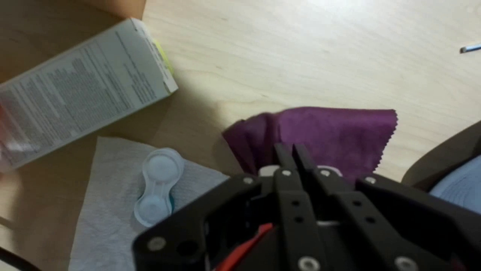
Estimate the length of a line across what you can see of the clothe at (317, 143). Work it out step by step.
Actual span ≈ 12.3 cm
Edge pixels: (225, 140), (385, 146)
Span in pixels = sqrt((385 - 225)^2 + (146 - 140)^2) = 160 px
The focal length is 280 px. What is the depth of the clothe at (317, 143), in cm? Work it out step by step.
Depth = focal length * actual span / span in pixels = 280 * 12.3 / 160 = 21.5 cm
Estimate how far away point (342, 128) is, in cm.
20.4
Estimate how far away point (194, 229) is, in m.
0.092
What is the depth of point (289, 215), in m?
0.091
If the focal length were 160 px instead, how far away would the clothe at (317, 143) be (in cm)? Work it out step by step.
Depth = focal length * actual span / span in pixels = 160 * 12.3 / 160 = 12.3 cm
